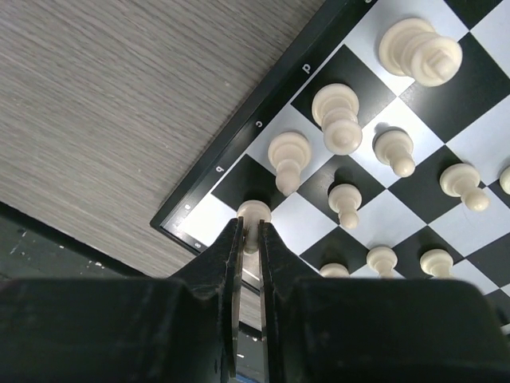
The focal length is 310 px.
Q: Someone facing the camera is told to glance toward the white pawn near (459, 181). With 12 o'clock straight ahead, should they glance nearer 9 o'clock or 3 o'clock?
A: 9 o'clock.
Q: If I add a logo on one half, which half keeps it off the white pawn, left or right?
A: Left.
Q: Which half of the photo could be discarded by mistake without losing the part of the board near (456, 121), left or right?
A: Left.
